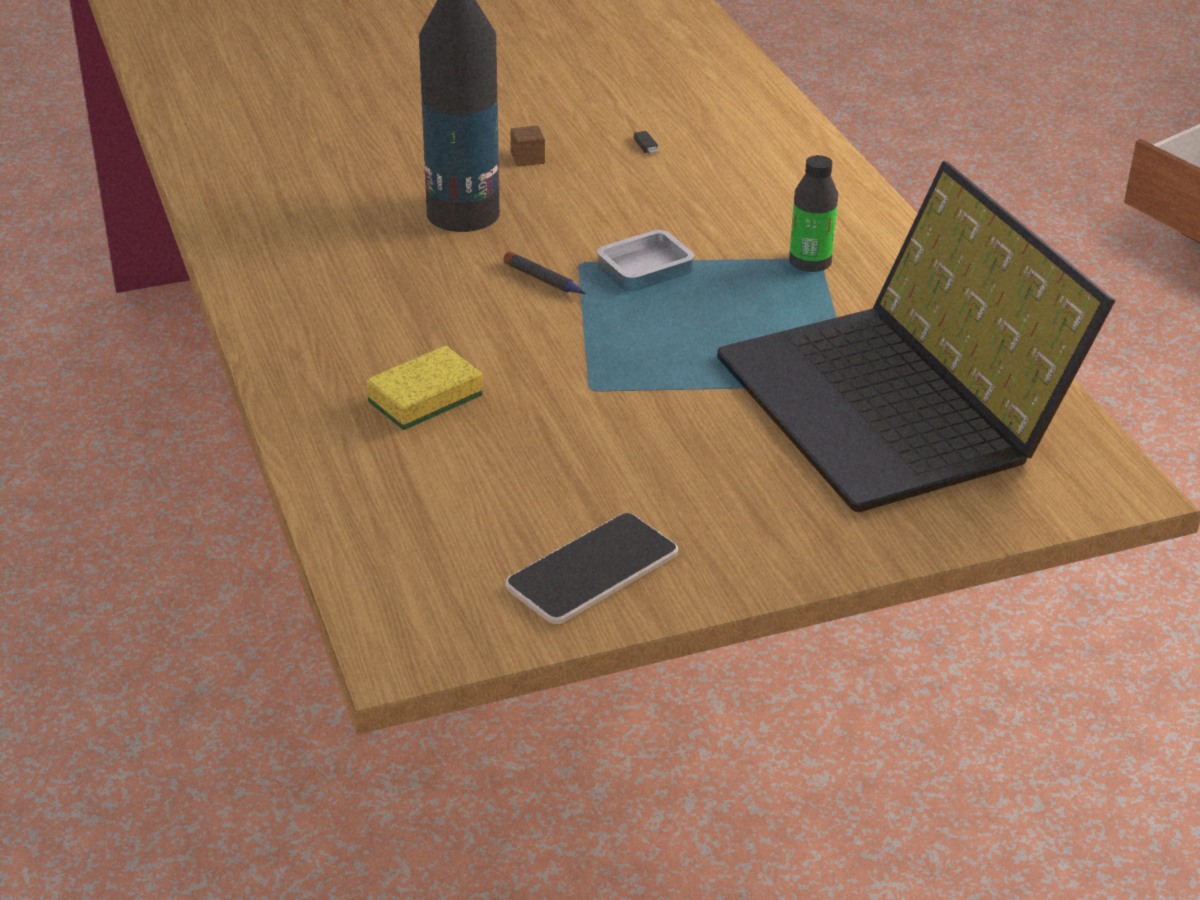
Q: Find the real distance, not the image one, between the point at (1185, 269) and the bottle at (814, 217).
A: 1.54 m
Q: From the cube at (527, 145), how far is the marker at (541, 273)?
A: 0.28 m
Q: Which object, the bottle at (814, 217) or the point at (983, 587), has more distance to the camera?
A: the point at (983, 587)
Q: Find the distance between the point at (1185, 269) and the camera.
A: 3.58 m
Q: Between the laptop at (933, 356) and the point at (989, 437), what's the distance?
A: 0.14 m
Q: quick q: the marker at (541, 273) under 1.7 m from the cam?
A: no
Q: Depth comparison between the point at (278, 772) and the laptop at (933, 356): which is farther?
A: the point at (278, 772)
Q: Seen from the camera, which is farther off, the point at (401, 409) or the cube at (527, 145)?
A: the cube at (527, 145)
